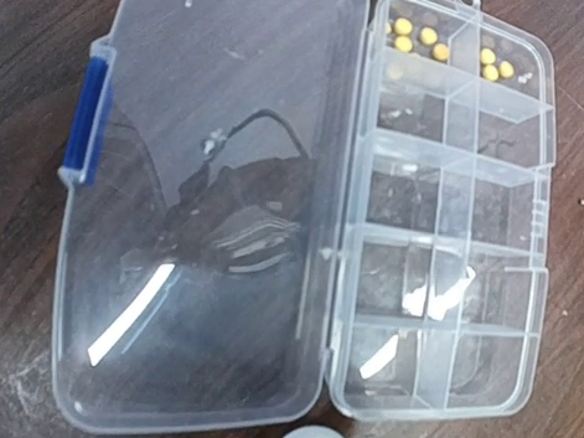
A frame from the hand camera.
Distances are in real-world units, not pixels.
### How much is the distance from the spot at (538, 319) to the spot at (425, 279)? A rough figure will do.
That's roughly 4 centimetres.

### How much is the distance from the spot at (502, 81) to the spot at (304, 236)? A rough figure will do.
That's roughly 9 centimetres.

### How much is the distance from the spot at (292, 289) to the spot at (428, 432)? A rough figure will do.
That's roughly 7 centimetres.

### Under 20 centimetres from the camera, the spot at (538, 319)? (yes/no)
yes

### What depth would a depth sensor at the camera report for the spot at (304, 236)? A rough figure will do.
Somewhere near 12 centimetres.

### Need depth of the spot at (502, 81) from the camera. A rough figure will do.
Approximately 13 centimetres.

